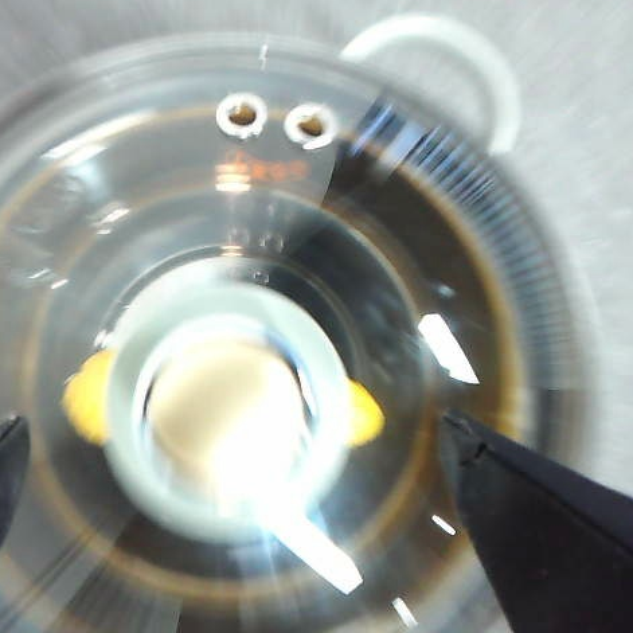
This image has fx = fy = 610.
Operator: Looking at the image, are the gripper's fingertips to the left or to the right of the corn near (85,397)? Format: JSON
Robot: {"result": "right"}
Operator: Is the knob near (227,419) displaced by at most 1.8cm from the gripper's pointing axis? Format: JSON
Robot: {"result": true}
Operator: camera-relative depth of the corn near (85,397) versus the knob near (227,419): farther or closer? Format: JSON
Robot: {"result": "farther"}
